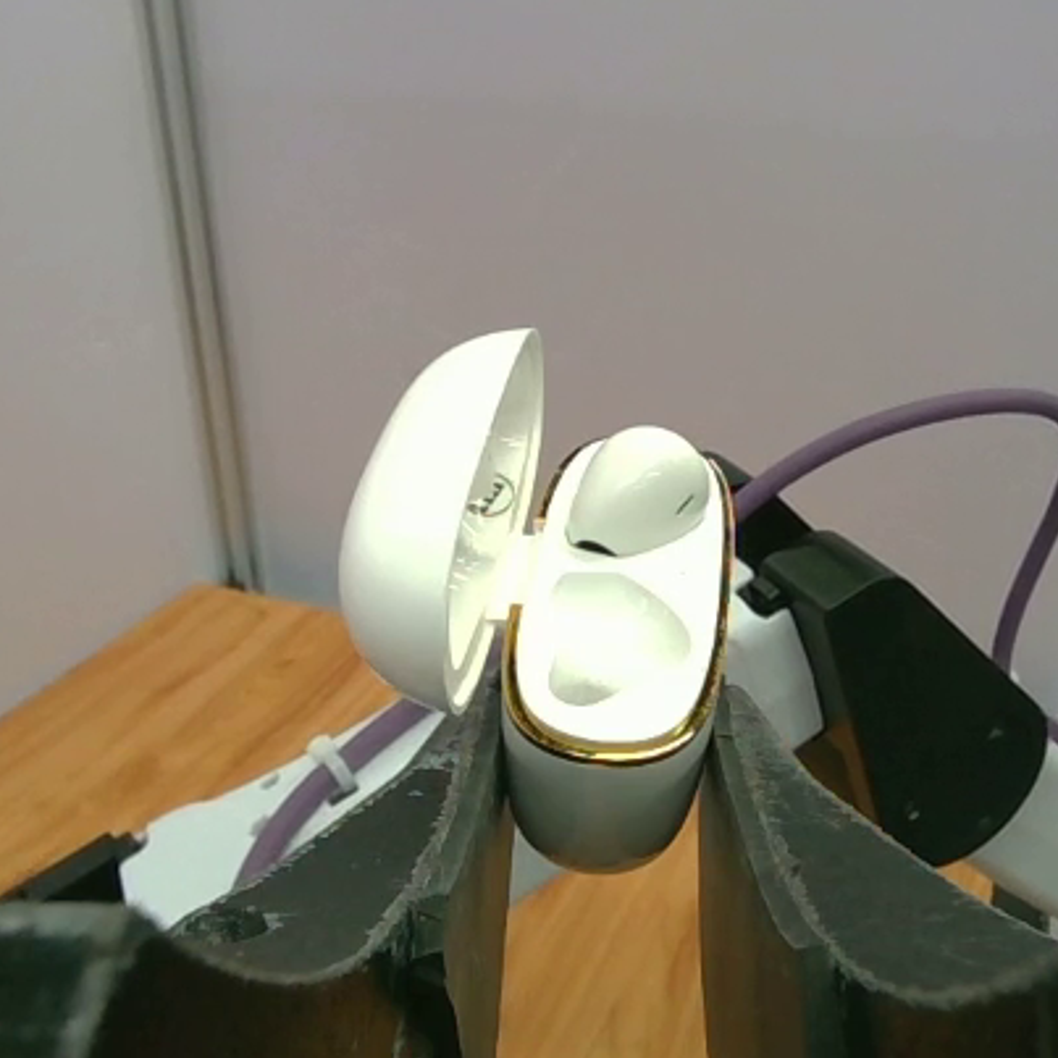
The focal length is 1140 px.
By my estimate, the white charging case is 12 cm from the camera.
The white earbud seen at x=644, y=492 appears at a camera distance of 13 cm.
The distance separating the white earbud seen at x=644, y=492 and the white charging case seen at x=465, y=571 is roughly 2 cm.
